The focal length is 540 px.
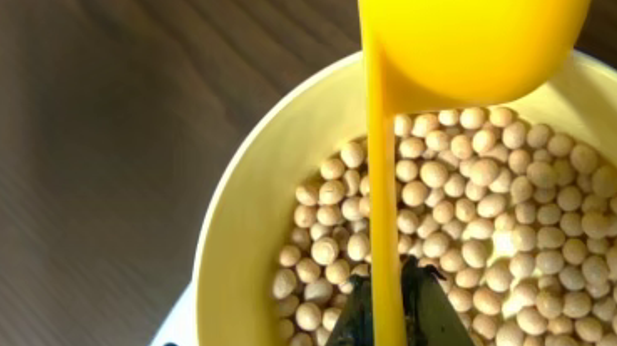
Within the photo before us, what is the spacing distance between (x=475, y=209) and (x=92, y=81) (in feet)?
0.584

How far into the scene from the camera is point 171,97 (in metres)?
0.234

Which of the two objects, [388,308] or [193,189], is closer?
[388,308]

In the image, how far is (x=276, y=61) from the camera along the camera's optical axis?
21.6cm

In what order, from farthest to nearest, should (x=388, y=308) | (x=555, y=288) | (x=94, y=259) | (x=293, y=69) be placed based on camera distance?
(x=94, y=259) > (x=293, y=69) > (x=555, y=288) > (x=388, y=308)

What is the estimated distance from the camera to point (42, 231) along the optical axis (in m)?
0.259

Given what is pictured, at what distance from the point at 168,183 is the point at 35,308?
0.086 metres

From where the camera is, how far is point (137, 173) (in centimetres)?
24.0

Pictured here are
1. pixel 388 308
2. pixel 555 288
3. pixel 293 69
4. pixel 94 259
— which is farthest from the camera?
pixel 94 259

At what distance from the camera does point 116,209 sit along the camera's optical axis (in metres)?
0.244

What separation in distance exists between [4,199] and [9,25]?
3.16 inches

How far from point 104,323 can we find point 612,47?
0.228 meters

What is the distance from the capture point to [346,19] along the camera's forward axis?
205mm

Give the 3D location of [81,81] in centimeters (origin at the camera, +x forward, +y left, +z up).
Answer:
(25.1, 9.9, 4.1)

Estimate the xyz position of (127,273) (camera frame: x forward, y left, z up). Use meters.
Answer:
(0.242, 0.074, -0.041)

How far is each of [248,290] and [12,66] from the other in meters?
0.189

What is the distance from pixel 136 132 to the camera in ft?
0.789

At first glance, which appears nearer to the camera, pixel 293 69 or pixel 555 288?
pixel 555 288

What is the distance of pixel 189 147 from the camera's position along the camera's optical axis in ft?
0.757

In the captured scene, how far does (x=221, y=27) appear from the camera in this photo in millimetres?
225

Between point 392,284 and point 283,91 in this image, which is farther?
point 283,91

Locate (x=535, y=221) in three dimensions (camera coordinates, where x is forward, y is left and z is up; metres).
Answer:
(0.150, -0.065, -0.014)

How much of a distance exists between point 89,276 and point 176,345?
0.065 metres
